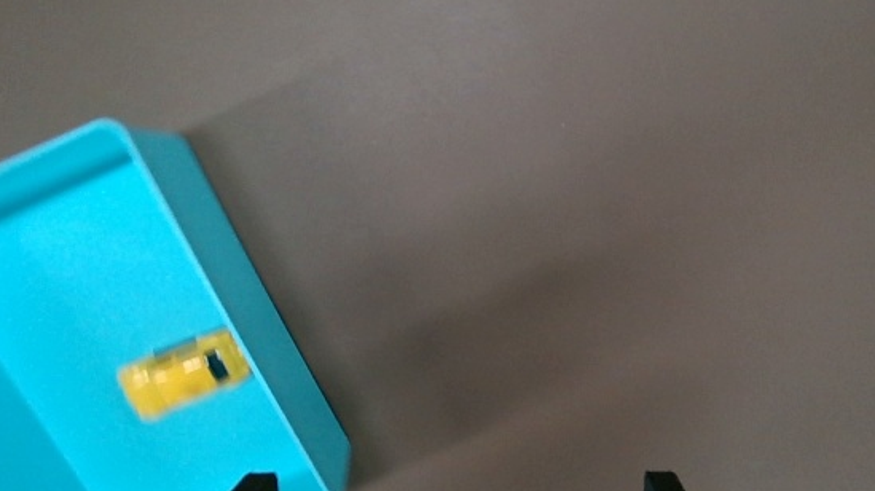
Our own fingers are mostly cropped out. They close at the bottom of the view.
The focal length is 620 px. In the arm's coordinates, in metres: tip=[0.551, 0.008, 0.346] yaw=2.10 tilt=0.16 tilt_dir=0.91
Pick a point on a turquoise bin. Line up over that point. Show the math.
Turquoise bin: pixel (117, 257)
Spot straight below the gripper: (462, 224)
Error right in the image ≈ -0.277 m
Error up in the image ≈ -0.019 m
Image right, in the arm's axes = (cos(yaw), sin(yaw)) = (cos(2.10), sin(2.10)) = (-0.505, 0.863)
Image up, in the arm's axes = (-sin(yaw), cos(yaw)) = (-0.863, -0.505)
Move = error right × image right + error up × image up = -0.277 × (-0.505, 0.863) + (-0.019) × (-0.863, -0.505) = (0.156, -0.229) m
Target = tip + move = (0.551, 0.008) + (0.156, -0.229) = (0.707, -0.221) m
Length of the move = √(0.156² + (-0.229)²) = 0.277 m
Lined up before moving (within 0.02 m)? 0.277 ≥ 0.02, so no
